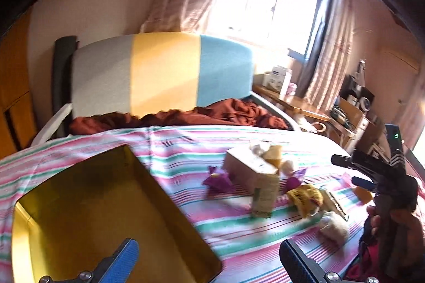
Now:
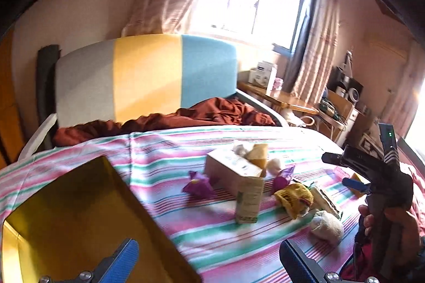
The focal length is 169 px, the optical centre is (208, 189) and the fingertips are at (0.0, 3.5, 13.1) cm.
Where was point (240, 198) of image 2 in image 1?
[257, 194]
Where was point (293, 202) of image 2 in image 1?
[304, 201]
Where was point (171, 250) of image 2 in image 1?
[192, 237]
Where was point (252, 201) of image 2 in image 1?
[268, 197]
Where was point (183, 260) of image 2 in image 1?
[203, 246]
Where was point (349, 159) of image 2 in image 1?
[357, 164]
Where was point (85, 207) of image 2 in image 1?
[102, 195]
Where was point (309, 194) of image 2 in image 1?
[319, 195]
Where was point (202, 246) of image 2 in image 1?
[220, 236]
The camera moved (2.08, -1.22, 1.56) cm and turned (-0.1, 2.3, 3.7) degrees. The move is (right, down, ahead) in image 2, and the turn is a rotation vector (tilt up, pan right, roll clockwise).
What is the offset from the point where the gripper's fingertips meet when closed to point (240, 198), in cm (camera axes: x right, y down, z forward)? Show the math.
In image 1: (257, 194)
Lens distortion: too large to triangulate
Estimated depth ≈ 25.7 cm
Right of the camera = (x − centre x) × depth ÷ focal length = (240 − 208) × 25.7 ÷ 169 = 4.9 cm
Down from the camera = (y − centre y) × depth ÷ focal length = (198 − 189) × 25.7 ÷ 169 = 1.4 cm
From the fingertips = (right, down, depth) − fingertips = (4.9, 1.4, 25.7) − (0.0, 3.5, 13.1) = (4.9, -2.1, 12.6) cm
Would closing now pinch that exact spot? no
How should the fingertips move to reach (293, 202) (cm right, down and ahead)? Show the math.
In image 1: (304, 201)
Lens distortion: too large to triangulate
Estimated depth ≈ 28.6 cm
Right of the camera ≈ 15.8 cm
Down from the camera ≈ 2.4 cm
From the fingertips = (right, down, depth) − fingertips = (15.8, 2.4, 28.6) − (0.0, 3.5, 13.1) = (15.8, -1.1, 15.5) cm
Would closing now pinch that exact spot? no
